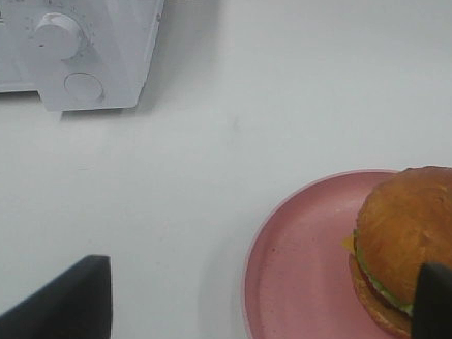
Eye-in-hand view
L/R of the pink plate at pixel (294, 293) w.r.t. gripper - Right
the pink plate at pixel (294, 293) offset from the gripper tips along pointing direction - 22.2 cm
